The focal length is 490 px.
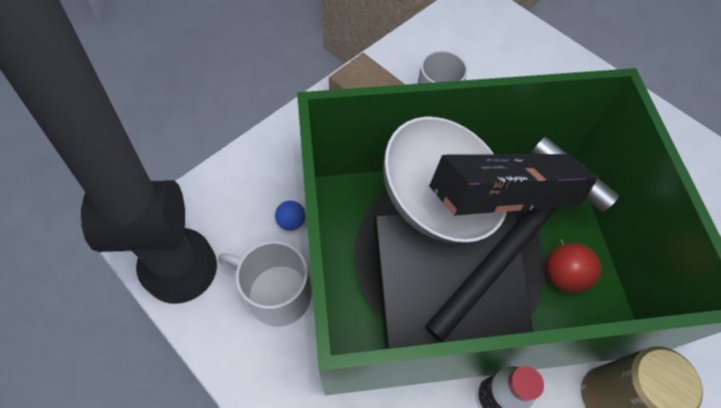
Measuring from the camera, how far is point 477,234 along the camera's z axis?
0.53 metres

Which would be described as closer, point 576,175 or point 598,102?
point 576,175

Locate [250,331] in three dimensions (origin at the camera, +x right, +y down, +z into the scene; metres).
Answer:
(-0.132, 0.153, 0.593)

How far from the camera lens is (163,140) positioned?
153.7 cm

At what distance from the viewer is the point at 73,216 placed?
1.41 m

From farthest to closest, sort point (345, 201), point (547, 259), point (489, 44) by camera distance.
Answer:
point (489, 44) > point (345, 201) > point (547, 259)

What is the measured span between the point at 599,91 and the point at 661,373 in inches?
12.76

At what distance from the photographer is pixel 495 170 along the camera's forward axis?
19.15 inches

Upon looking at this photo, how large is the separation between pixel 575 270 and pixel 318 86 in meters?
0.46

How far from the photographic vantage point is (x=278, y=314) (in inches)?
21.70

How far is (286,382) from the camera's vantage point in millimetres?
567

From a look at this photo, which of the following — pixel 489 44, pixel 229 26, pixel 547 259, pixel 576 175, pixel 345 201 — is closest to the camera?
pixel 576 175

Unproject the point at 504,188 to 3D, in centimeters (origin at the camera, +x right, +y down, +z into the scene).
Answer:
(14.0, -1.5, 48.0)

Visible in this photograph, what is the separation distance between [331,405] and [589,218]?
1.387ft

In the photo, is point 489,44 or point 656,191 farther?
point 489,44

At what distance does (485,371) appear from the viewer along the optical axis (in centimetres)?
54.5

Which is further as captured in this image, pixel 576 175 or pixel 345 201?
pixel 345 201

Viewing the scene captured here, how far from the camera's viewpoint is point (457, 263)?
1.844ft

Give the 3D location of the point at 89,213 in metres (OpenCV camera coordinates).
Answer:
(-0.250, 0.009, 0.454)

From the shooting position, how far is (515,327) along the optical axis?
0.55 meters

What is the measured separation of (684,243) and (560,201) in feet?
0.43

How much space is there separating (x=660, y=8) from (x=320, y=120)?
189.3cm

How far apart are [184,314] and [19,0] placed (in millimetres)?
403
